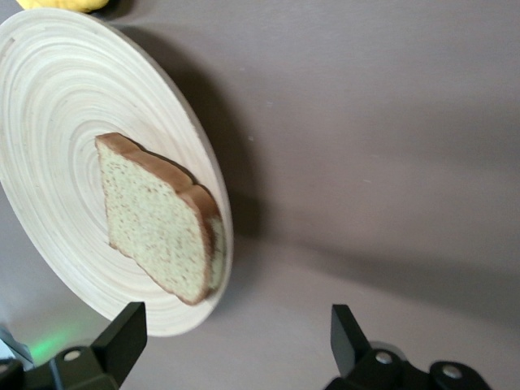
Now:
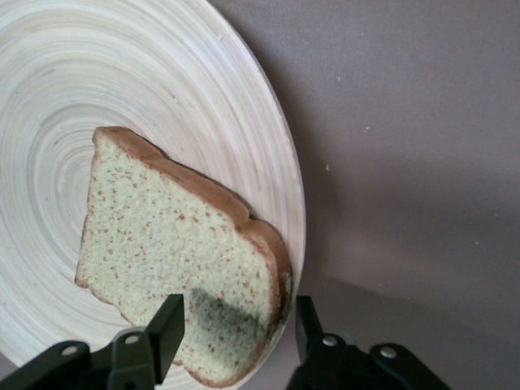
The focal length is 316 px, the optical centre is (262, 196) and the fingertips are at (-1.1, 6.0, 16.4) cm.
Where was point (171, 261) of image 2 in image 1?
[151, 221]
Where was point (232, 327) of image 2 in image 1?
[190, 261]
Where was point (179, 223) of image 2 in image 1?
[149, 194]
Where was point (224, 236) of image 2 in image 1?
[171, 198]
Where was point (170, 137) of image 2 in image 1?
[142, 135]
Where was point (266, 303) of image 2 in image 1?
[201, 240]
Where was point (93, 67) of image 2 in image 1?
[87, 94]
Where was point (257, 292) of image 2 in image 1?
[195, 234]
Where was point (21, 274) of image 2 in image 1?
[82, 245]
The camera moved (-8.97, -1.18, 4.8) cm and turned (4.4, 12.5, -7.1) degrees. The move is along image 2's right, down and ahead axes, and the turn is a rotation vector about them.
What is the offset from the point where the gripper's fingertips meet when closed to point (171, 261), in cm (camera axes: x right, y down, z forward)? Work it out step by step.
In image 1: (151, 221)
Lens distortion: small
With the camera's turn undone = (151, 221) rotated by (-4.4, -12.5, 7.1) degrees = (60, 230)
Shift in x = 60 − 171 = -111 px
Pixels from centre = 60 − 262 = -202 px
Depth = (focal length × move right − pixels from centre × move ahead) ÷ shift = (316 × (-8.97) − (-202) × 4.8) ÷ (-111) = (-2834.52 − (-969.6)) ÷ (-111) = -1864.92 ÷ (-111) = 16.8 cm
Right of the camera = (x − centre x) × depth ÷ focal length = (171 − 262) × 16.8 ÷ 316 = -4.8 cm
Down from the camera = (y − centre y) × depth ÷ focal length = (261 − 196) × 16.8 ÷ 316 = 3.5 cm
Offset = (right, down, depth) − fingertips = (-4.8, 3.5, 16.8) − (-1.1, 6.0, 16.4) = (-3.7, -2.5, 0.4) cm
Between the fingers? no
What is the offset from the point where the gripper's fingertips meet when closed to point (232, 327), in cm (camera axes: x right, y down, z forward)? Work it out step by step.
In image 1: (190, 261)
Lens distortion: small
With the camera's turn undone = (190, 261) rotated by (-4.4, -12.5, 7.1) degrees = (100, 278)
Shift in x = 100 − 232 = -132 px
Pixels from centre = 100 − 262 = -162 px
Depth = (focal length × move right − pixels from centre × move ahead) ÷ shift = (316 × (-8.97) − (-162) × 4.8) ÷ (-132) = (-2834.52 − (-777.6)) ÷ (-132) = -2056.92 ÷ (-132) = 15.6 cm
Right of the camera = (x − centre x) × depth ÷ focal length = (232 − 262) × 15.6 ÷ 316 = -1.5 cm
Down from the camera = (y − centre y) × depth ÷ focal length = (327 − 196) × 15.6 ÷ 316 = 6.5 cm
Offset = (right, down, depth) − fingertips = (-1.5, 6.5, 15.6) − (-1.1, 6.0, 16.4) = (-0.4, 0.5, -0.8) cm
Between the fingers? yes
